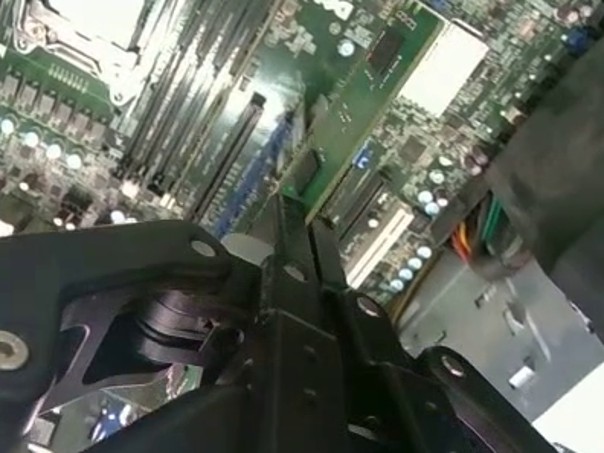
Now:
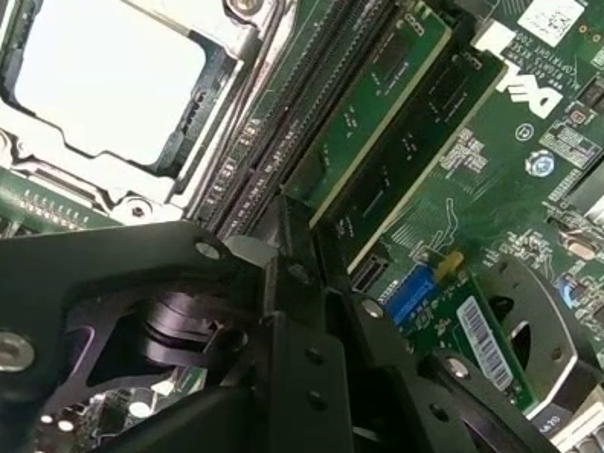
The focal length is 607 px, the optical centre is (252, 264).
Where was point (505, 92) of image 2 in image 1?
[320, 4]
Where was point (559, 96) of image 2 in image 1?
[351, 6]
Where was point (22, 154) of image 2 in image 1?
[51, 39]
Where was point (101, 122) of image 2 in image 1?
[95, 18]
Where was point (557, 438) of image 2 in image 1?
[380, 238]
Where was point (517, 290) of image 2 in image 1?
[318, 108]
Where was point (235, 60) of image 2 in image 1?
out of view
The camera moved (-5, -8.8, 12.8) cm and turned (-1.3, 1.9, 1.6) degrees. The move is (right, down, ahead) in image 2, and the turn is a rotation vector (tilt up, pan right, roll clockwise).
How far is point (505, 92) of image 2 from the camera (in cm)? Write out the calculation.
Same point in image 1: (320, 4)
Lens distortion: small
With the camera's turn undone = (320, 4) rotated by (1.3, -1.9, -1.6) degrees = (293, -13)
Parallax in x = 293 - 505 = -212 px
Pixels from centre = 293 - 252 = 41 px
Depth = (focal length * move right - pixels from centre * move ahead) / parallax = (607 * (-5) - 41 * 12.8) / (-212) = (-3035 - 524.8) / (-212) = -3559.8 / (-212) = 16.8 cm
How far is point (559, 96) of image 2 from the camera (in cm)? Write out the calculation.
Same point in image 1: (351, 6)
Lens distortion: small
With the camera's turn undone = (351, 6) rotated by (1.3, -1.9, -1.6) degrees = (324, -12)
Parallax in x = 324 - 559 = -235 px
Pixels from centre = 324 - 252 = 72 px
Depth = (focal length * move right - pixels from centre * move ahead) / parallax = (607 * (-5) - 72 * 12.8) / (-235) = (-3035 - 921.6) / (-235) = -3956.6 / (-235) = 16.8 cm
